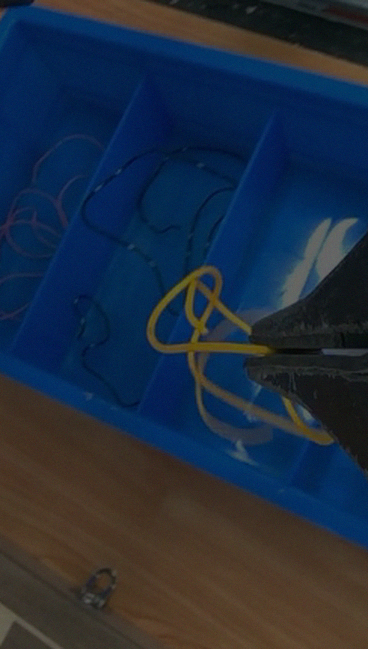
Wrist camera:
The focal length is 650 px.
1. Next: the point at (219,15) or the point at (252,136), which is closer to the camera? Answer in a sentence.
Of the point at (219,15) and the point at (252,136), the lower depth value goes to the point at (252,136).
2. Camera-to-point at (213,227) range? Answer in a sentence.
From the viewpoint of this photo, the point at (213,227) is 40.3 cm away.
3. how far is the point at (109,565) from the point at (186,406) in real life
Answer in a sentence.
The Euclidean distance from the point at (186,406) to the point at (109,565) measures 10.2 cm.
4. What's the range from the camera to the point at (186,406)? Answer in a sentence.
The depth of the point at (186,406) is 37.5 cm.
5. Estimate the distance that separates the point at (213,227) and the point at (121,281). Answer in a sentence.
A straight line from the point at (213,227) to the point at (121,281) would be 6.6 cm long.
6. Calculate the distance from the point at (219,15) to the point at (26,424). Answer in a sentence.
The Euclidean distance from the point at (219,15) to the point at (26,424) measures 31.2 cm.
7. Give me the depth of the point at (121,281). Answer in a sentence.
The z-distance from the camera to the point at (121,281) is 41.0 cm.
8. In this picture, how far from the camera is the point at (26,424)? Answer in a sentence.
The point at (26,424) lies at roughly 40.9 cm from the camera.
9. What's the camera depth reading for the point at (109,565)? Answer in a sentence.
Relative to the camera, the point at (109,565) sits at a depth of 37.3 cm.
